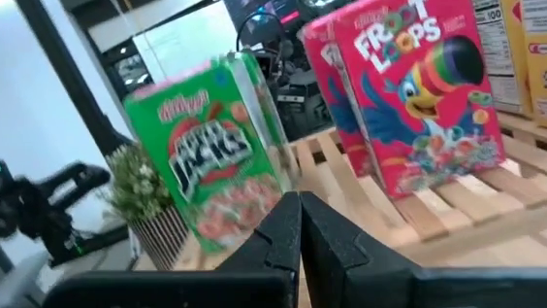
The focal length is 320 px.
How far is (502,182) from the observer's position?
0.182 m

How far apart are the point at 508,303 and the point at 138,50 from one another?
419.7 cm

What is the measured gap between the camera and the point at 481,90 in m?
0.181

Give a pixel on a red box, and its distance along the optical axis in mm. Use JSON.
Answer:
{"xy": [419, 82], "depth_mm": 182}

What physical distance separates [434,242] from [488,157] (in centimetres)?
7.0

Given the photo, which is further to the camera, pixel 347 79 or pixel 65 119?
pixel 65 119

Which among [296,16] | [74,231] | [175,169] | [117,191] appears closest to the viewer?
[175,169]

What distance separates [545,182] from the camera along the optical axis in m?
0.169

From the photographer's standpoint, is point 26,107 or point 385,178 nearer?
point 385,178

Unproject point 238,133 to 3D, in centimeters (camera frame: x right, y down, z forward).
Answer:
(-2.3, -1.3, 19.9)

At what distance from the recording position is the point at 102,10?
3937 millimetres

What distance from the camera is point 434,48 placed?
17.6 cm

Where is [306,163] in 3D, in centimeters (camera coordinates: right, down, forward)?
(3.5, 1.0, 32.7)

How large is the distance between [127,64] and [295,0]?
10.345 ft

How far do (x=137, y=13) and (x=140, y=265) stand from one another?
168.08 inches

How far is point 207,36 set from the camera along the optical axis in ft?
12.474

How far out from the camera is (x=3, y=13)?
202.7 cm

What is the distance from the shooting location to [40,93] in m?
2.213
